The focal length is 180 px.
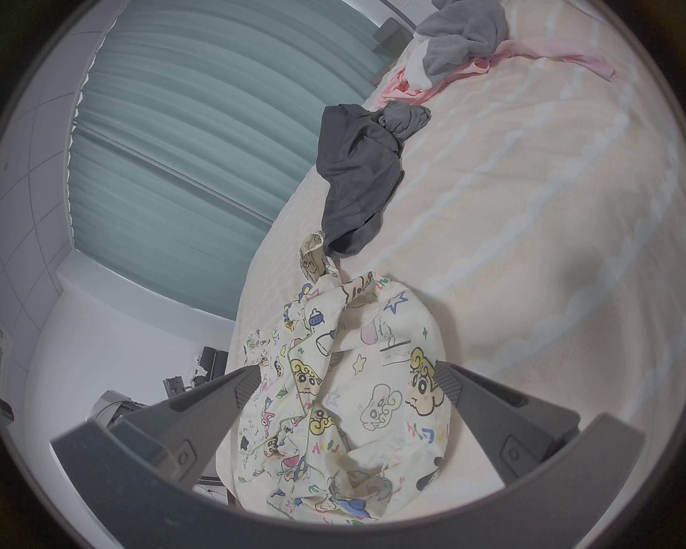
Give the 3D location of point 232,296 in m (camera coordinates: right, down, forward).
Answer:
(-1.345, 0.268, 2.039)

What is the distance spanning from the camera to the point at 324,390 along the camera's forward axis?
0.203m

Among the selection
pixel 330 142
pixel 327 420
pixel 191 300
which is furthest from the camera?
pixel 191 300

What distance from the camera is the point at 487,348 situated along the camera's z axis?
0.103 metres

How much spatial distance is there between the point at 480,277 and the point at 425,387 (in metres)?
0.092

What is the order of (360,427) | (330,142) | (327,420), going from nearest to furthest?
(360,427)
(327,420)
(330,142)

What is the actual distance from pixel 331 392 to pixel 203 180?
5.457 ft

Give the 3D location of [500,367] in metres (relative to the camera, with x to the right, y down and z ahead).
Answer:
(0.104, 0.061, 0.091)

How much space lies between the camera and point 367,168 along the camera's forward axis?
305mm

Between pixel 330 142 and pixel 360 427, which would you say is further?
pixel 330 142

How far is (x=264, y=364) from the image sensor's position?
365mm

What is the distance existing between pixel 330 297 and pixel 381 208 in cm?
15.9

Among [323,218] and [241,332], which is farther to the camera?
[241,332]

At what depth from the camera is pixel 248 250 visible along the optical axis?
1.648 meters

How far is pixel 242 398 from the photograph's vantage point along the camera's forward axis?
7.2 centimetres

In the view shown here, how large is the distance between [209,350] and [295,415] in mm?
2454

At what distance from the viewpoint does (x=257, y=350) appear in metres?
0.426

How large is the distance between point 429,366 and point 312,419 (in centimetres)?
15.0

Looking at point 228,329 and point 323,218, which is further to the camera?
point 228,329

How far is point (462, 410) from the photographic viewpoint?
0.190 ft

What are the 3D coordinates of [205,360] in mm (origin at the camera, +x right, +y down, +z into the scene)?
(-1665, 1033, 1797)

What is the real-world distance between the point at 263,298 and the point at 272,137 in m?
1.147

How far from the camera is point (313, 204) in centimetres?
57.2
